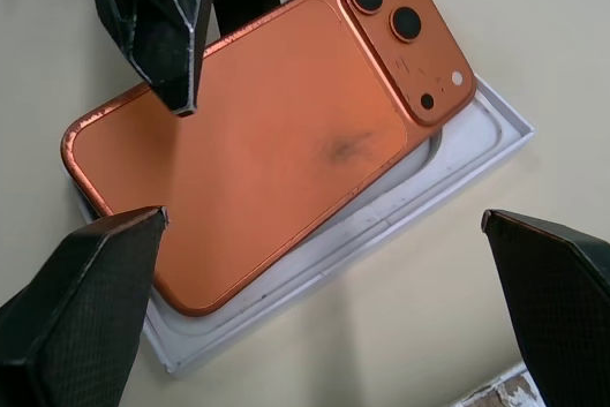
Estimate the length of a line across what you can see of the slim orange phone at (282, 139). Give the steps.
Real span ≈ 7.6 cm
Endpoints: (223, 40), (329, 217)
Apparent span = √((329 - 223)² + (217 - 40)²) = 206 px
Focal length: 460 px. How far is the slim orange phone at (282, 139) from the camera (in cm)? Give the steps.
Depth = focal length × real span / apparent span = 460 × 7.6 / 206 = 17.0 cm
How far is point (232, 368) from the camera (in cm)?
15.9
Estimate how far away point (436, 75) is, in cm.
19.6
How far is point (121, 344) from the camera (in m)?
0.076
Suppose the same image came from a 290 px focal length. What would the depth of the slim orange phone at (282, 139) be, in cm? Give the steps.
Depth = focal length × real span / apparent span = 290 × 7.6 / 206 = 10.7 cm
